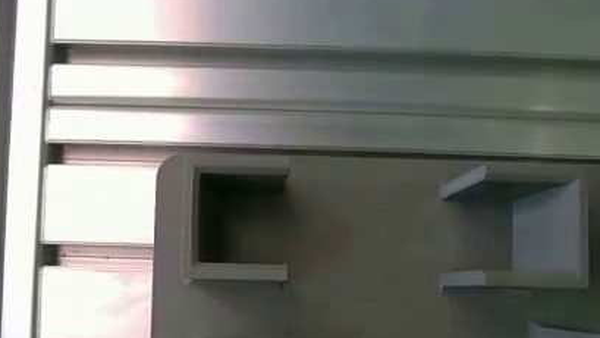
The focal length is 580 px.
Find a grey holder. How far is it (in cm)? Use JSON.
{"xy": [547, 206], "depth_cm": 19.4}
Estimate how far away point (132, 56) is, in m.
0.232
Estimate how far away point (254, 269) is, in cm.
18.0
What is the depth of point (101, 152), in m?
0.232
